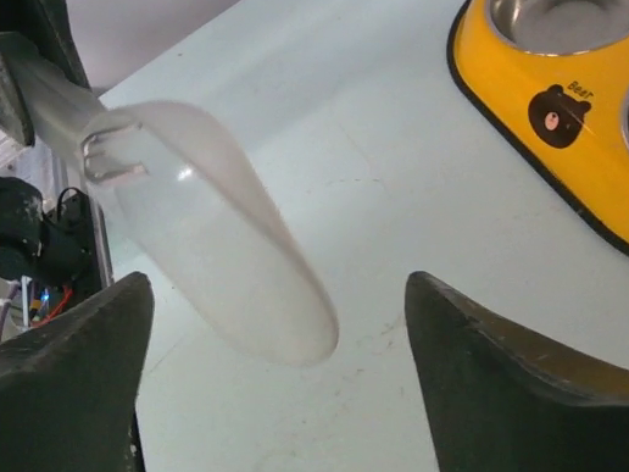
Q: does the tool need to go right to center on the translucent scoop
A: No.
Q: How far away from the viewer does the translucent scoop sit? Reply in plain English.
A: From the viewpoint of this photo, the translucent scoop is 168 millimeters away.
